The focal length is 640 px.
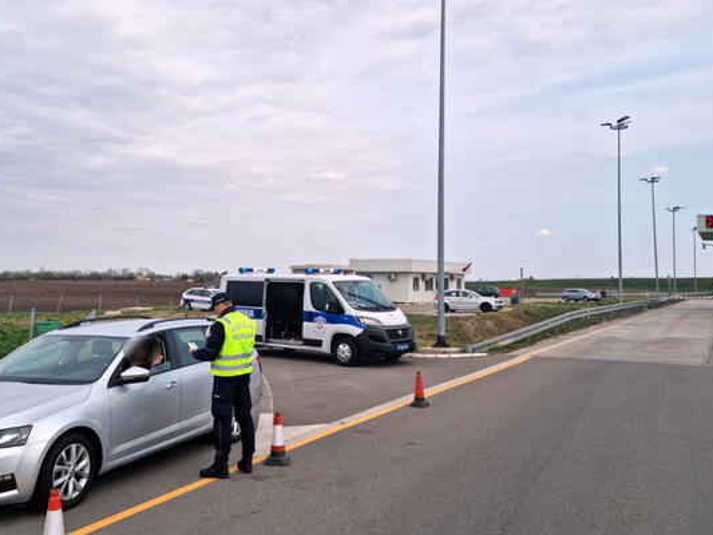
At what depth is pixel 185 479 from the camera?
20.6 ft

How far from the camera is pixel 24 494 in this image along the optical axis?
4970 millimetres

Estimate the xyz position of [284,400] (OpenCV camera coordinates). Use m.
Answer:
(-1.24, 2.28, 10.84)

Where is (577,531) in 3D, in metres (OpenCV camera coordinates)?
(1.71, 2.04, 4.95)

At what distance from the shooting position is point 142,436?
623 centimetres

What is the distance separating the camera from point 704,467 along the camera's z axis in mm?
6727

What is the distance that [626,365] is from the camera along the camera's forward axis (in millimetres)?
15421

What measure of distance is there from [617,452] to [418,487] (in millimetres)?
2726

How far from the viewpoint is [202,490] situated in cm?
593

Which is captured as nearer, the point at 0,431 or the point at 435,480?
the point at 0,431

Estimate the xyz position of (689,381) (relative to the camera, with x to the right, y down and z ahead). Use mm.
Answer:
(6674, 2296, 12894)

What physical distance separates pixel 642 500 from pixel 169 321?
5.24m

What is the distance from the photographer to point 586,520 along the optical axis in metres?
5.17

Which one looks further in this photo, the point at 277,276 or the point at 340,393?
the point at 277,276

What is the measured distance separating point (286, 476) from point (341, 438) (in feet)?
5.86

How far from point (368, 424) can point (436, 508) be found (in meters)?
3.49

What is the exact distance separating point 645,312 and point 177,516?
4751 centimetres

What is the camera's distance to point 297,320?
17.0m

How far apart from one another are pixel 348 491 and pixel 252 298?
11.5 metres

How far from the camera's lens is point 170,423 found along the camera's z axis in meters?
6.62

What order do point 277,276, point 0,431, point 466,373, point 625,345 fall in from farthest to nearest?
point 625,345 → point 277,276 → point 466,373 → point 0,431

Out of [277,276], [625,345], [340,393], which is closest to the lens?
[340,393]

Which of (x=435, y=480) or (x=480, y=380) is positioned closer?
(x=435, y=480)
